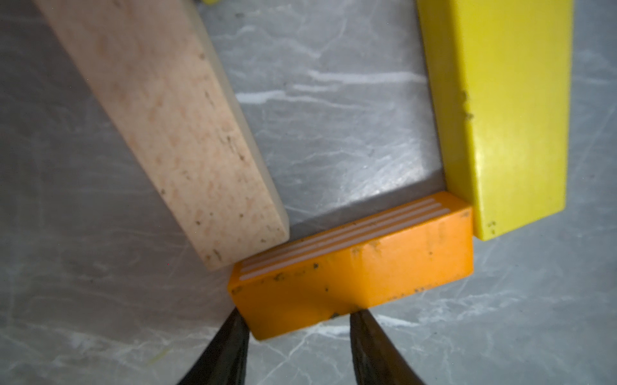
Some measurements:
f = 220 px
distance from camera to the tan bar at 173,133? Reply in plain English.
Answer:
Estimated at 5.7cm.
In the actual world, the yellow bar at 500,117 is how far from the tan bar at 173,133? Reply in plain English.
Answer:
roughly 9.2cm
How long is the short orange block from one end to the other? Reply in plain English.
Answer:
8.6cm or so.
